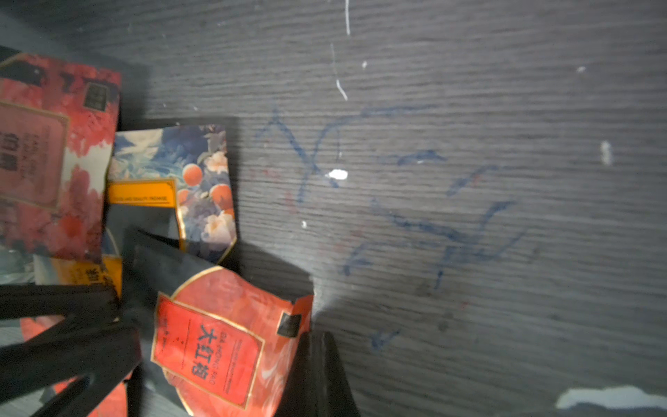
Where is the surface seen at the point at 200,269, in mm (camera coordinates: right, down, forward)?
(-48, 22, 92)

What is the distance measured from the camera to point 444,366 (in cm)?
8.4

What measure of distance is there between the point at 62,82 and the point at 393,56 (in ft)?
0.422

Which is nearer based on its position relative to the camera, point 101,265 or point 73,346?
point 73,346

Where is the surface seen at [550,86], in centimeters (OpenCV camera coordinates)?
(6.8, -3.5, 7.0)

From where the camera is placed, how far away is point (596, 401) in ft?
0.240

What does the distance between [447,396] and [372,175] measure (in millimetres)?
80

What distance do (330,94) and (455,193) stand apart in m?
0.056

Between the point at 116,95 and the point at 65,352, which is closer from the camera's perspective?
the point at 65,352

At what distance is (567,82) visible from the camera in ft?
0.226

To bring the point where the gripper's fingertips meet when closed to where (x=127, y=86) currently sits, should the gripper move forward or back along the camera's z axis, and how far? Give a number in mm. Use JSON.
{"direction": "forward", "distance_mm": 18}

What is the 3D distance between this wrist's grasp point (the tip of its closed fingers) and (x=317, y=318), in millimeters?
9

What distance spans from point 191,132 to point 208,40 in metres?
0.039

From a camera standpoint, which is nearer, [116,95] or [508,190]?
[508,190]

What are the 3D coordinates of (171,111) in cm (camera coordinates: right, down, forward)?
(-7.0, -4.2, 10.8)

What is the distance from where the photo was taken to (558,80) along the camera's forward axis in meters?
0.069

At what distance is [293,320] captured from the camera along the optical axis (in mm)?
89

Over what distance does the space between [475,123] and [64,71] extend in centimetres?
15.6

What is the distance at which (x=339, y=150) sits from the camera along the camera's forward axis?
0.089 m

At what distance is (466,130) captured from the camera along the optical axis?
0.077 meters

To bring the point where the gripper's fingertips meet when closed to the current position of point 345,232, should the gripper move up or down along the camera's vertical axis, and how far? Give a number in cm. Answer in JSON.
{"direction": "up", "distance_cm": 4.2}

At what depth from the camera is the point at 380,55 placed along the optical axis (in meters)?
0.082

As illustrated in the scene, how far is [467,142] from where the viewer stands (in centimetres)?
7.7

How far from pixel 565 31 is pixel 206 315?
14.7cm

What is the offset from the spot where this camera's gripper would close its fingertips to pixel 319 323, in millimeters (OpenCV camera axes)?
(-2, -7, 1)
